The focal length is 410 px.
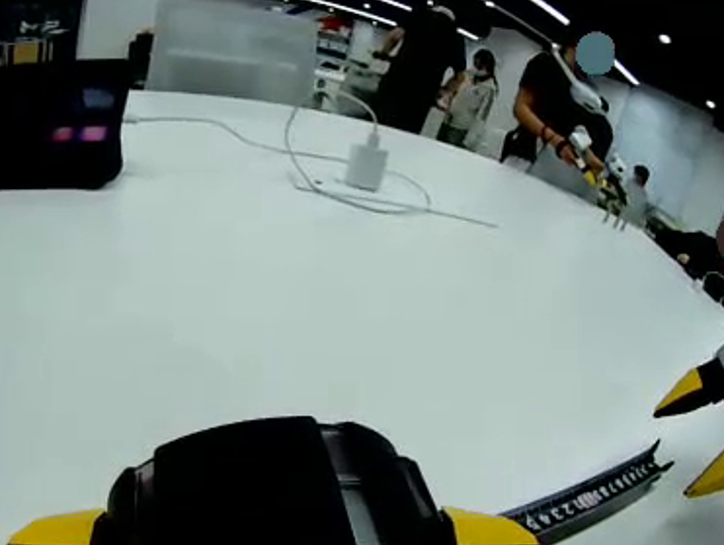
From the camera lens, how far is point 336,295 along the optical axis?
28.7 centimetres

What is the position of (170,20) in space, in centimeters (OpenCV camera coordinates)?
(-44.1, -66.4, 82.8)

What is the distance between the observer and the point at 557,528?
0.527ft

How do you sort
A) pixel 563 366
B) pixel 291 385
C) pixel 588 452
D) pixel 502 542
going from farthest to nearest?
pixel 563 366
pixel 588 452
pixel 291 385
pixel 502 542

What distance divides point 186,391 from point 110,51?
498.0cm

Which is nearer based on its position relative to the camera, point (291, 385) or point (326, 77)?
point (291, 385)

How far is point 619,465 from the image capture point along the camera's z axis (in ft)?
0.690

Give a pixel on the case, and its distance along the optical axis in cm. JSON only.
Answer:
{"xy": [268, 522], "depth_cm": 6.4}

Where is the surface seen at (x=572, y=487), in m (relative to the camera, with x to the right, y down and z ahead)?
(0.126, 0.113, 0.189)

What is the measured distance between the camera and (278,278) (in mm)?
283

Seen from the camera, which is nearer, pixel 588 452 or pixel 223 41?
pixel 588 452

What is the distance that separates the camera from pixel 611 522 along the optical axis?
0.182 meters

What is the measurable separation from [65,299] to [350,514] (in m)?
0.218

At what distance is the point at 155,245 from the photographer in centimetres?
27.5

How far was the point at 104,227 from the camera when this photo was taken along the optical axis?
0.276 m

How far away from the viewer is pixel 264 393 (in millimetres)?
192

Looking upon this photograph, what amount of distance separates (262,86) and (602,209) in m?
1.281

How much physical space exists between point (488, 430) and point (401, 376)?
0.062 meters
